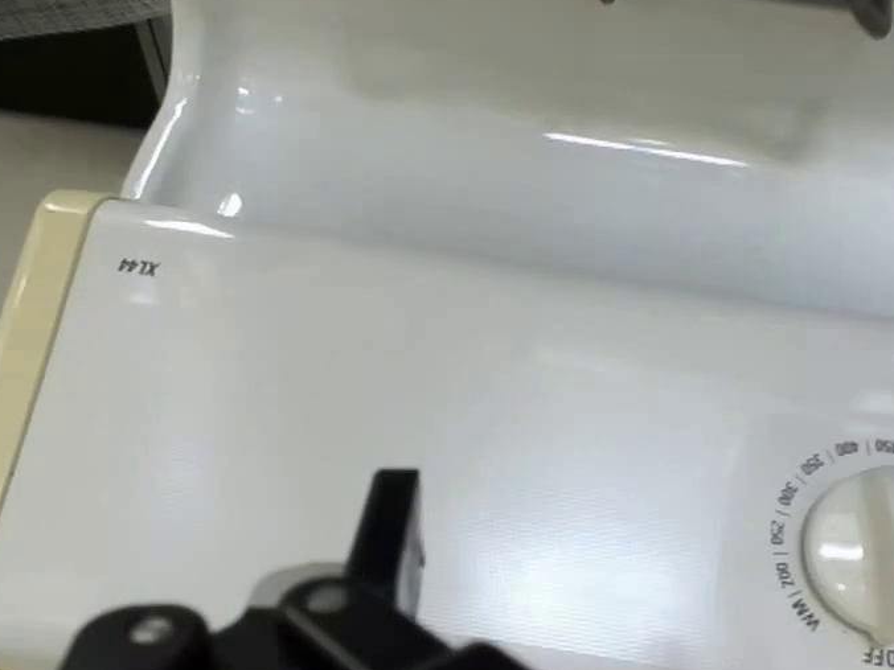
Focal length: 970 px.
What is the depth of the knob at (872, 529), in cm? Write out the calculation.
Real size ~ 5.0 cm
Edges: (861, 632), (879, 468)
Size in the image = sqrt((879 - 861)**2 + (632 - 468)**2) = 165 px
Distance from the camera = focal length * real size / size in the image = 970 * 5.0 / 165 = 29.4 cm
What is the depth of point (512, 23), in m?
0.40
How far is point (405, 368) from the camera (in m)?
0.32
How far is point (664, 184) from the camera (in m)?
0.43
